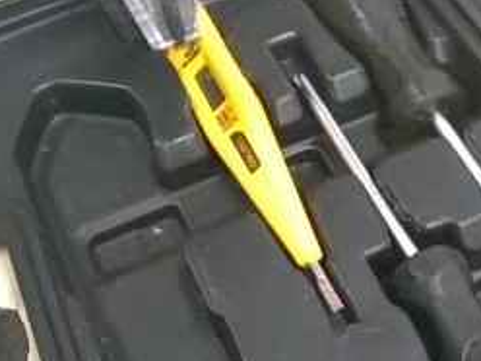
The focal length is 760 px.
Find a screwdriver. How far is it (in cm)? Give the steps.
Location: (229, 113)
Edge pixels: (233, 176), (282, 153)
Size in the image = √((282 - 233)² + (176 - 153)²) = 54 px
Physical size ≈ 1.5 cm
Depth = focal length · physical size / size in the image = 760 · 1.5 / 54 = 21.1 cm
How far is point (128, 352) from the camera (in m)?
0.20
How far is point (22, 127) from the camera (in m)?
0.23
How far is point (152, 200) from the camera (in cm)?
22.1
